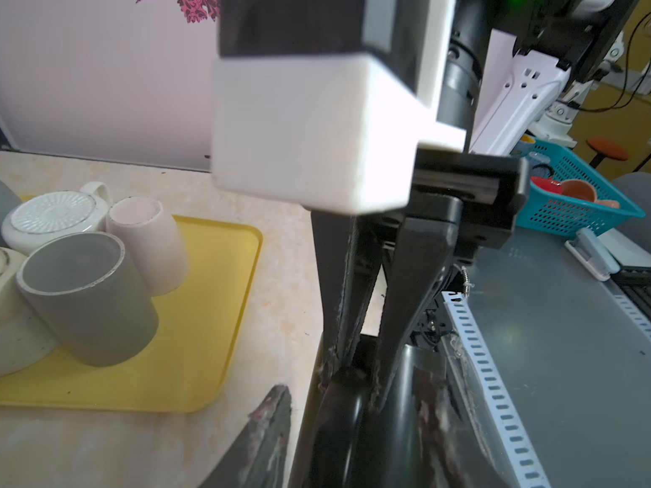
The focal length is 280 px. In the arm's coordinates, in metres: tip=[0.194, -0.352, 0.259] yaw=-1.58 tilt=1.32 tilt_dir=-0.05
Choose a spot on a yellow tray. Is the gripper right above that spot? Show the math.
Yellow tray: at (173, 379)
Spot straight below the gripper: (338, 429)
Gap right in the image ≈ -0.156 m
Gap up in the image ≈ 0.104 m
Image right, in the arm's axes = (cos(yaw), sin(yaw)) = (cos(-1.58), sin(-1.58)) = (-0.009, -1.000)
Image up, in the arm's axes = (-sin(yaw), cos(yaw)) = (1.000, -0.009)
Move = gap right * image right + gap up * image up = -0.156 * (-0.009, -1.000) + 0.104 * (1.000, -0.009) = (0.105, 0.155) m
New position = tip + move = (0.194, -0.352) + (0.105, 0.155) = (0.299, -0.197) m
Length of the move = sqrt(0.105^2 + 0.155^2) = 0.187 m
Lined up (within 0.02 m)? 0.187 >= 0.02, so no
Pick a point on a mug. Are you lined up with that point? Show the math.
Mug: at (80, 282)
Spot straight below the gripper: (338, 429)
Gap right in the image ≈ -0.214 m
Gap up in the image ≈ 0.125 m
Image right, in the arm's axes = (cos(yaw), sin(yaw)) = (cos(-1.58), sin(-1.58)) = (-0.009, -1.000)
Image up, in the arm's axes = (-sin(yaw), cos(yaw)) = (1.000, -0.009)
Move = gap right * image right + gap up * image up = -0.214 * (-0.009, -1.000) + 0.125 * (1.000, -0.009) = (0.127, 0.213) m
New position = tip + move = (0.194, -0.352) + (0.127, 0.213) = (0.321, -0.139) m
Length of the move = sqrt(0.127^2 + 0.213^2) = 0.248 m
Lined up (within 0.02 m)? 0.248 >= 0.02, so no
